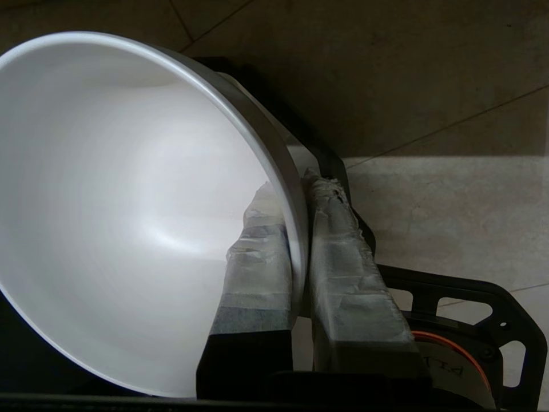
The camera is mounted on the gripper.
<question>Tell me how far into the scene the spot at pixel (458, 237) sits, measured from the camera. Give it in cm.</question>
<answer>It's roughly 62.3 cm from the lens.</answer>
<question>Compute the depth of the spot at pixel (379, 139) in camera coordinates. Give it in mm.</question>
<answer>The camera is 599 mm from the spot at pixel (379, 139).</answer>
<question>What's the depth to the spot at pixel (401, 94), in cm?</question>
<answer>About 56.2 cm.</answer>
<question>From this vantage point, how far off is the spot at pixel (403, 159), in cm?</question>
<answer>It's roughly 60.0 cm from the lens.</answer>
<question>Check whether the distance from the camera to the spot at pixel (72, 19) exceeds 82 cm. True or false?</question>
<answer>False.</answer>
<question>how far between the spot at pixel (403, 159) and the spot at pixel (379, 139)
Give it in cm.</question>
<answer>roughly 5.1 cm</answer>
